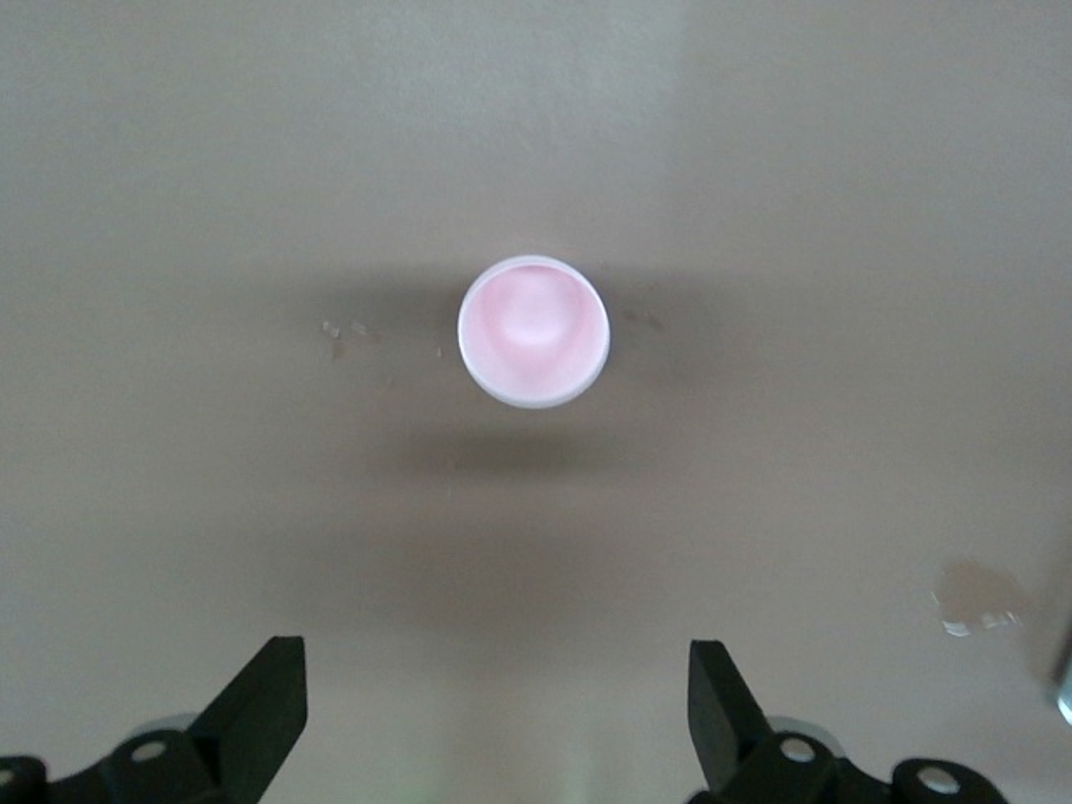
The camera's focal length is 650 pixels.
- in camera coordinates (x right, y up, z forward), what is the position of the pink cup? use metres.
= -0.005, 0.050, 0.395
- Compute the position of the wet stain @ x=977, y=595 relative to the camera in metres. Axis convention: x right, y up, z forward.
= 0.340, -0.145, 0.502
